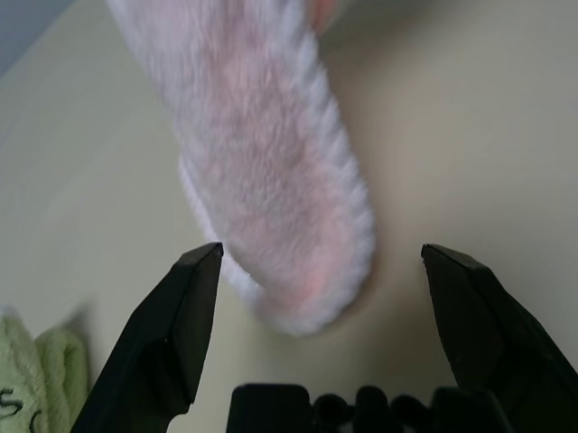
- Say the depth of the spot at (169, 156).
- Approximately 272 mm
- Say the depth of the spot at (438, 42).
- Approximately 188 mm
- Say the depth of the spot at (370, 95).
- Approximately 195 mm
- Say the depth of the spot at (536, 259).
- Approximately 117 mm
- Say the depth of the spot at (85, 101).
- Approximately 424 mm
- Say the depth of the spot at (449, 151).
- Approximately 155 mm
